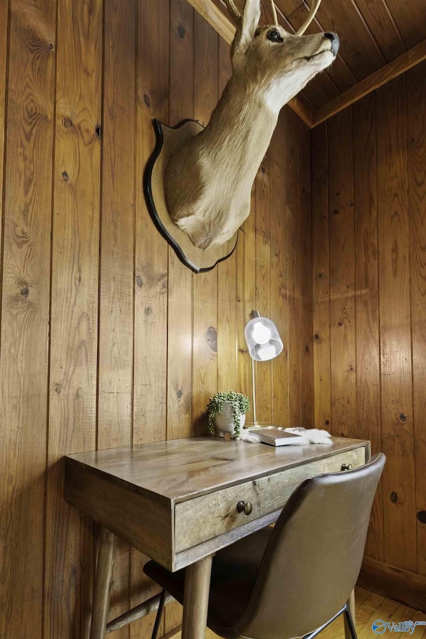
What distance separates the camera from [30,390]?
1.13 m

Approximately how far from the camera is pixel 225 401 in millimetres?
1543

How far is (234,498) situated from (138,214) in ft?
3.36

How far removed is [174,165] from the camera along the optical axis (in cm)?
153

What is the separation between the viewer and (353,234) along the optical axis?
2.22 m

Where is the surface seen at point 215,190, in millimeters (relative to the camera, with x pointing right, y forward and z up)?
(9, 1484, 489)

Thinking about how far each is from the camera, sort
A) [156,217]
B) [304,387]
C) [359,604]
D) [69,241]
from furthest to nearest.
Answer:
1. [304,387]
2. [359,604]
3. [156,217]
4. [69,241]

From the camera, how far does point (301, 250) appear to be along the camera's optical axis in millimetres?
2350

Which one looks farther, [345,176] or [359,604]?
[345,176]

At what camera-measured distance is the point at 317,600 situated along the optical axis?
923 millimetres

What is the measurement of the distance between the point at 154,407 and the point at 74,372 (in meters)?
0.34

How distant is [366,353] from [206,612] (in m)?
1.56

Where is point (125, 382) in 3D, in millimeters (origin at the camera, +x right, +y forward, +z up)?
(-305, 1365, -220)

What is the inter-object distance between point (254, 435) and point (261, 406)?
462mm

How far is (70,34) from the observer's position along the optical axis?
4.29 ft

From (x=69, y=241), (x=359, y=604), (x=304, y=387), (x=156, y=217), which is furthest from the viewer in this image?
(x=304, y=387)

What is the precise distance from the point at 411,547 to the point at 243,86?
211 cm

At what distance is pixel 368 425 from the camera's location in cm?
206

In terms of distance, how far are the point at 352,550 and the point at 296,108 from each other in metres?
2.31

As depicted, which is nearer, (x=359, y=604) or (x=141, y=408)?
(x=141, y=408)

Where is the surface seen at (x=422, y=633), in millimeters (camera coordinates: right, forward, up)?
(857, 1606, -1284)

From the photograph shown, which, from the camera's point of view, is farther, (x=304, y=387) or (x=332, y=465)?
(x=304, y=387)

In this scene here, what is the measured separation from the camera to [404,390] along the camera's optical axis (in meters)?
1.95
